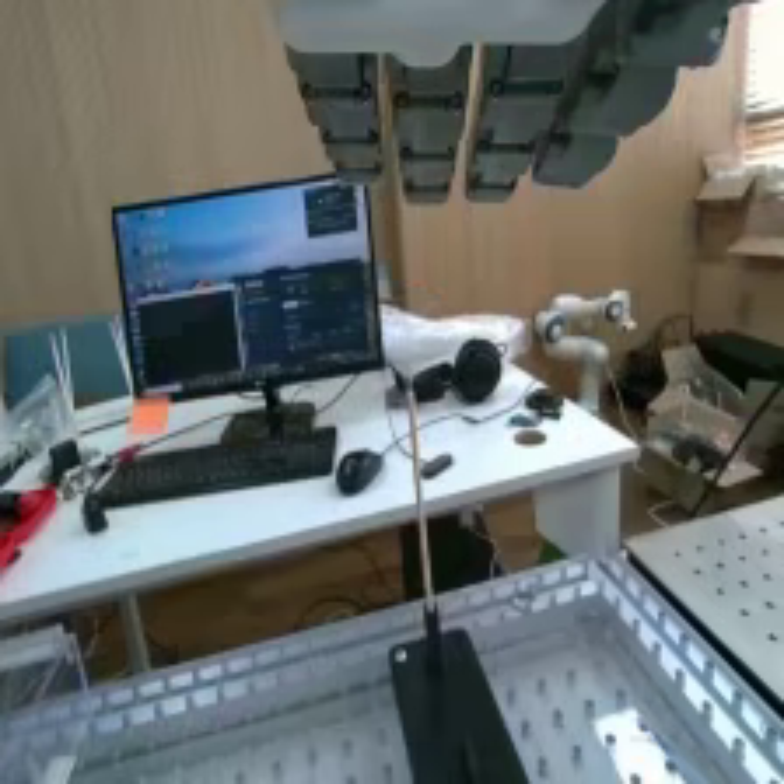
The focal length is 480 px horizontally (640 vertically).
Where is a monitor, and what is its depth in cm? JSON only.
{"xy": [264, 288], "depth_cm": 101.8}
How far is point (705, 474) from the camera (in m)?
1.87
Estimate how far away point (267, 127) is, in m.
2.44
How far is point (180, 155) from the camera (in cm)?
238.5
